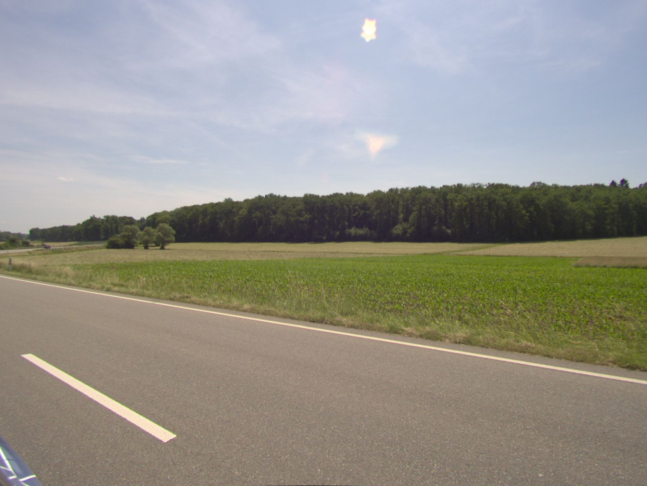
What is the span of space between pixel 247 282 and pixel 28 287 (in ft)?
44.7

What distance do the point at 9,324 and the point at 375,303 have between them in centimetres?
1270

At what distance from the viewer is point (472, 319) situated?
13.6 meters

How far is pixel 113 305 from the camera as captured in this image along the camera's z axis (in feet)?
35.8

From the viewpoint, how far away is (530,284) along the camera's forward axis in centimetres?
2479

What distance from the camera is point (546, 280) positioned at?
86.7 feet

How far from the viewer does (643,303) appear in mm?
17580

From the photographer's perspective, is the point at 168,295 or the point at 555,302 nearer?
the point at 168,295

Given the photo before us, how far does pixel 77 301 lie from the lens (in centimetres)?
1179

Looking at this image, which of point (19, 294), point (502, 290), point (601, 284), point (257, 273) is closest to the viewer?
point (19, 294)

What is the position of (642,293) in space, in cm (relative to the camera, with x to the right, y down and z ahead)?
(1560, 238, 2008)

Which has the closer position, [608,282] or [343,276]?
[608,282]

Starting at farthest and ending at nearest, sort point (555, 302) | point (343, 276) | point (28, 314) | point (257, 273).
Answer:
point (257, 273) → point (343, 276) → point (555, 302) → point (28, 314)

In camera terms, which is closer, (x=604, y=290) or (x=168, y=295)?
(x=168, y=295)

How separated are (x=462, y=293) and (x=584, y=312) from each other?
617cm

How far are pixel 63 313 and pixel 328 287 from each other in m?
17.9

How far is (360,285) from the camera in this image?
25.4 metres

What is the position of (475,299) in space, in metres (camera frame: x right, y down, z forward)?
(6.82, 2.48, 18.29)

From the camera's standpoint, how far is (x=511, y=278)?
97.4 feet

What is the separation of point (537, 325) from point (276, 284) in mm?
16833

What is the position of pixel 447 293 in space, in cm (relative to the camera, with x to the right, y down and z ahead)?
(649, 258, 2122)

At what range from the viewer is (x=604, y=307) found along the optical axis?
15.6 metres

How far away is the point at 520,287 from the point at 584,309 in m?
5.62
